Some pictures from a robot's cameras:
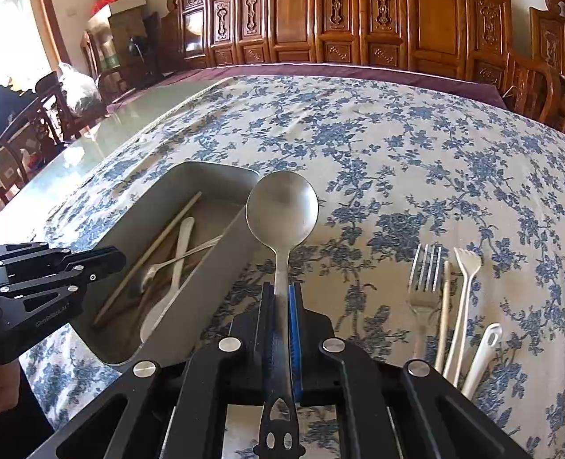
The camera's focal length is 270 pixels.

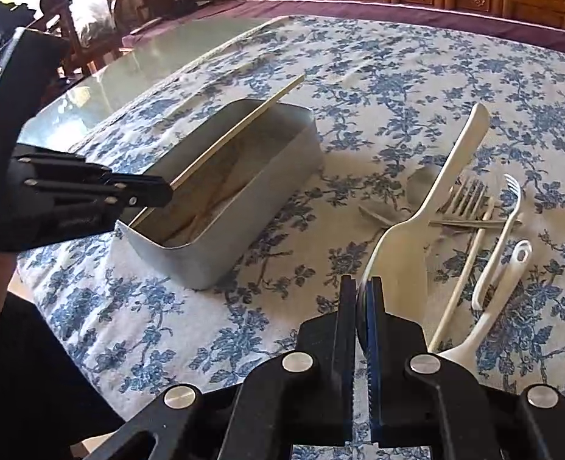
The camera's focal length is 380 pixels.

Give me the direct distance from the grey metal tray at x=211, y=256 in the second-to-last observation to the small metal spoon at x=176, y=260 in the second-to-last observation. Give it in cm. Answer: It comes to 7.9 centimetres.
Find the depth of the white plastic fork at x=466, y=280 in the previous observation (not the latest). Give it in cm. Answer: The white plastic fork at x=466, y=280 in the previous observation (not the latest) sits about 17.8 centimetres away.
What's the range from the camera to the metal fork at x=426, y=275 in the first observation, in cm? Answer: About 20.6 centimetres from the camera.
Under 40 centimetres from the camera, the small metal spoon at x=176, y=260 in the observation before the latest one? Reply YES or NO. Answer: YES.
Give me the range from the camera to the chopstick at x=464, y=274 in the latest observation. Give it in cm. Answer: The depth is 25.7 centimetres.
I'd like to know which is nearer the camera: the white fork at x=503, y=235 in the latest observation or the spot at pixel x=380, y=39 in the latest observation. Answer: Looks like the white fork at x=503, y=235 in the latest observation.
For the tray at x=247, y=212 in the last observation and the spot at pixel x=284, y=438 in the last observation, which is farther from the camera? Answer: My answer is the tray at x=247, y=212 in the last observation.
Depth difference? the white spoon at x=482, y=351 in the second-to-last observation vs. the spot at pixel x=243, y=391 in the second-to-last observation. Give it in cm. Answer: About 8.0 centimetres further away.
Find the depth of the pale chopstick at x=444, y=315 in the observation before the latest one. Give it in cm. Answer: Depth: 17.6 centimetres.
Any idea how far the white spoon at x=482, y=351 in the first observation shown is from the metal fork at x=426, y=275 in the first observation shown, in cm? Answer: It's about 8.2 centimetres.
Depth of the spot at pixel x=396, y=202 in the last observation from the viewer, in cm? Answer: It's roughly 32.9 centimetres from the lens.
